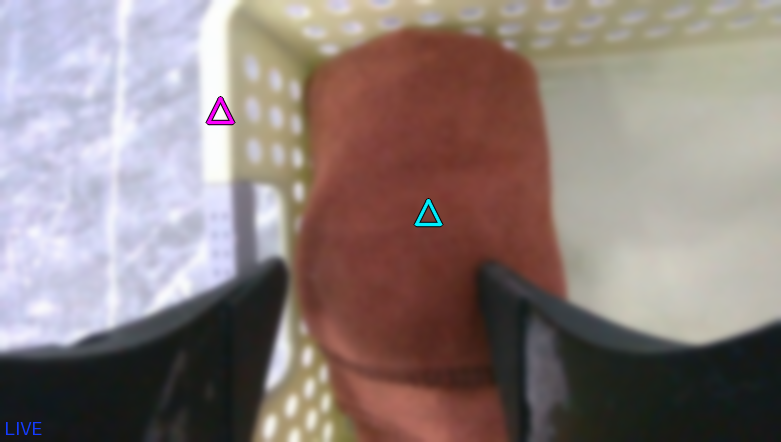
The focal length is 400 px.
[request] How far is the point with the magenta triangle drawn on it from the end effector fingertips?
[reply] Approximately 7.7 cm.
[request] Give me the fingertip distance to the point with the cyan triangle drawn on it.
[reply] About 2.8 cm from the point with the cyan triangle drawn on it.
